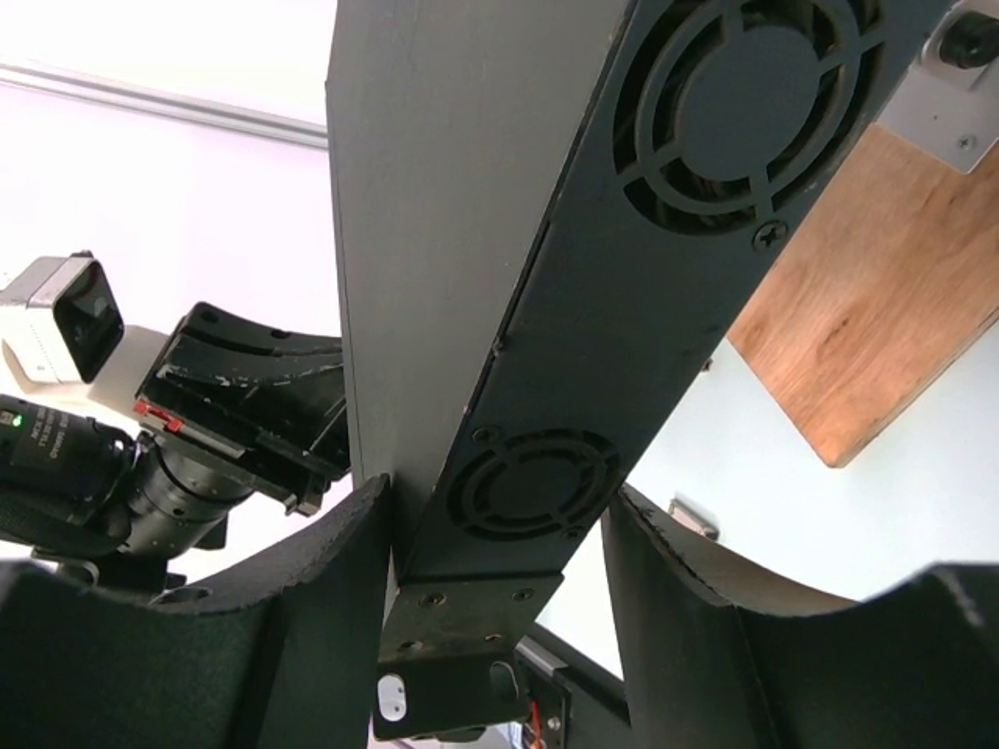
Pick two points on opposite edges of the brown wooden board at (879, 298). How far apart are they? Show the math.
Actual size ~ 17.0 cm
Edges: (795, 422), (965, 175)
Apparent size = sqrt((965 - 795)**2 + (422 - 175)**2) = 300 px
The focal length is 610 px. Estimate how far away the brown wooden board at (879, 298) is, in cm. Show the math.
Depth = focal length * actual size / apparent size = 610 * 17.0 / 300 = 34.6 cm
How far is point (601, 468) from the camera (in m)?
0.13
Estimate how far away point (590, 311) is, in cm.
10.0
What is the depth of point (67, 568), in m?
0.33
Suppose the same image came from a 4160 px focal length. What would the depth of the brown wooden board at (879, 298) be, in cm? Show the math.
Depth = focal length * actual size / apparent size = 4160 * 17.0 / 300 = 235.7 cm
